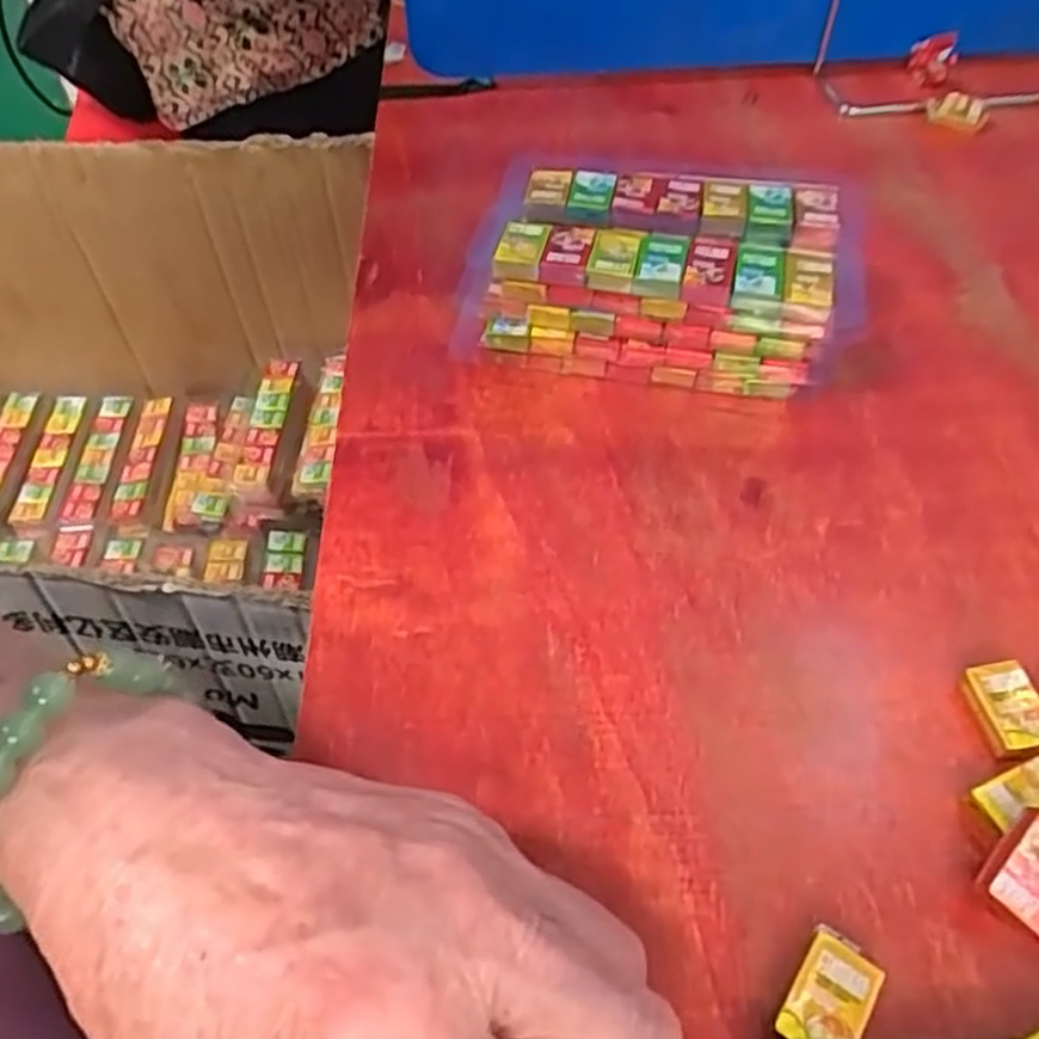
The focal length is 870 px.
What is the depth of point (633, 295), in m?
0.315
